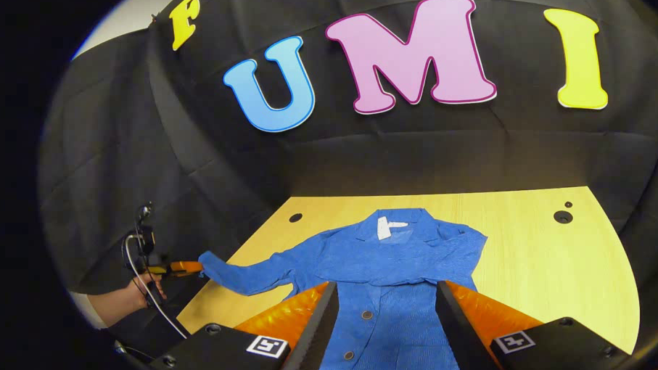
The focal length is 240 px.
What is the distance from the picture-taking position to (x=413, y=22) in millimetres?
357

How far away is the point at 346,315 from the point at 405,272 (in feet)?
0.527

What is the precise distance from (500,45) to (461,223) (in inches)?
19.69

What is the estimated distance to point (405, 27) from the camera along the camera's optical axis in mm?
377

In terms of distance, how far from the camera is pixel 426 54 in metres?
0.398

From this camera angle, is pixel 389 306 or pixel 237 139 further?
pixel 237 139

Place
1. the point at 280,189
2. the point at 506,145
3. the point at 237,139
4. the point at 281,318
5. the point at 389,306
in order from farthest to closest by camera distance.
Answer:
the point at 280,189 > the point at 237,139 > the point at 506,145 > the point at 389,306 > the point at 281,318

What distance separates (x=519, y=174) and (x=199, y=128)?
4.009ft

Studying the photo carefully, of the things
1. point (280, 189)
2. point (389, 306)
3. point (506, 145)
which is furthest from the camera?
point (280, 189)

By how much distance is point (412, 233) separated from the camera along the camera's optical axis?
1.797ft

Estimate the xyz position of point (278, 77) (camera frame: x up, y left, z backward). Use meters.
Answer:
(0.352, 0.164, -0.609)

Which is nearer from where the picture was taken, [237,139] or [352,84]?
[352,84]

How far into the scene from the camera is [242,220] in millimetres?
1103

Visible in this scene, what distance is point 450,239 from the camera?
0.460 meters

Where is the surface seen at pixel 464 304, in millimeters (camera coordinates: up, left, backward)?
(-75, -69, -95)

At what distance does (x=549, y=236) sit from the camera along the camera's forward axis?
0.336 meters

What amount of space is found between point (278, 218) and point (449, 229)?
2.068 feet

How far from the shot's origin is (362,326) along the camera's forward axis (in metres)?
0.345

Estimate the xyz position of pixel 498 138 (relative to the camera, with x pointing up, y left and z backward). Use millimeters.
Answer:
(134, -407, -452)

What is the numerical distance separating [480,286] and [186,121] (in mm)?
1200

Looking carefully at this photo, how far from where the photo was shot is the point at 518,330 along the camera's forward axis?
56mm

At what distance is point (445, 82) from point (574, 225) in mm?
512

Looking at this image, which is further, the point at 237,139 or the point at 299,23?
the point at 237,139
